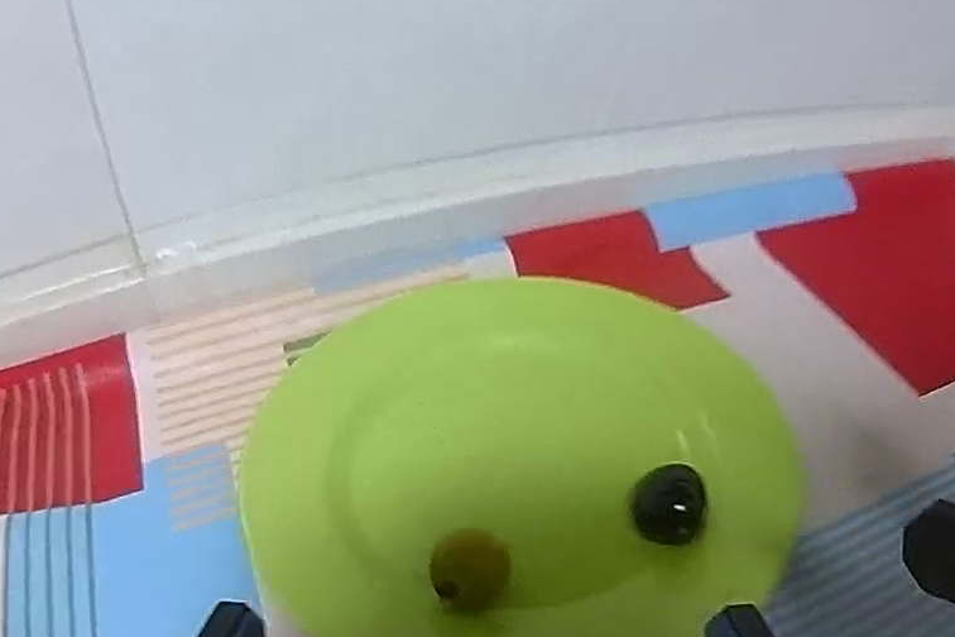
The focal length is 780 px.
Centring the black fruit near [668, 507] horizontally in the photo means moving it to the left.
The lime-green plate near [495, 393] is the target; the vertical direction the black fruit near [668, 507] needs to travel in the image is up.
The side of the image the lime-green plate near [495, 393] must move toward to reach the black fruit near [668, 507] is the right.
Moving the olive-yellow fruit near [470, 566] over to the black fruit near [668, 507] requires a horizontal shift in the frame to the right.
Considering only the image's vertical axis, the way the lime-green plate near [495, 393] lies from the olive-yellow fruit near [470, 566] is up.
